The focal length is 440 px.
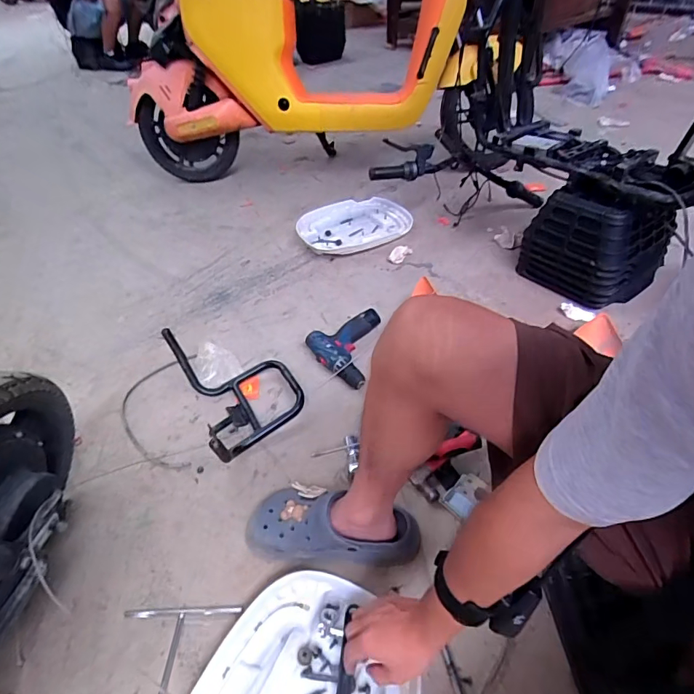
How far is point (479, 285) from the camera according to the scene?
1193mm

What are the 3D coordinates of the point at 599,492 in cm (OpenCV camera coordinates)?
(17.0, 9.8, 29.4)

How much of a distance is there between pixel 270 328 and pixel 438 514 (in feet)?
2.00

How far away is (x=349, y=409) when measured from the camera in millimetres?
915

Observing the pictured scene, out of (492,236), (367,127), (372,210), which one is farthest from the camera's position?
(367,127)

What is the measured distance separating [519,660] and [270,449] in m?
0.51

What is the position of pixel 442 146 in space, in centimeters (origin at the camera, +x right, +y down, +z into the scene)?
(30.4, -63.7, 138.8)

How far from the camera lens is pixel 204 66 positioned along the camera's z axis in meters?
1.50

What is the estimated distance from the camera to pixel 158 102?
5.099 feet

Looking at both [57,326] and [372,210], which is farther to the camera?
[372,210]

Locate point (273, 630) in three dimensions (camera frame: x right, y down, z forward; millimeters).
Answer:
(-104, 403, 622)

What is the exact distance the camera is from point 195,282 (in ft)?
4.21

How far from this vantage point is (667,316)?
235 millimetres

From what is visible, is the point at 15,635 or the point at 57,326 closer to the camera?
the point at 15,635

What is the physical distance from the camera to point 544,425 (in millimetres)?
407

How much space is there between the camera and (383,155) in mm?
2046

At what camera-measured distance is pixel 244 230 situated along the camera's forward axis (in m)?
1.49

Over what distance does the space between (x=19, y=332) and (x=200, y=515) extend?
2.649ft

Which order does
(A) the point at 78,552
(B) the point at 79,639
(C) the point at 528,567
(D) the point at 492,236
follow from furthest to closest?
(D) the point at 492,236 > (A) the point at 78,552 > (B) the point at 79,639 > (C) the point at 528,567

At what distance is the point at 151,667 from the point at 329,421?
475 millimetres

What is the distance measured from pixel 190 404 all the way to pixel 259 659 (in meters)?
0.52

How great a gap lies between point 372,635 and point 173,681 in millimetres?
319

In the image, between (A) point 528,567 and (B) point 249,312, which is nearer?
(A) point 528,567
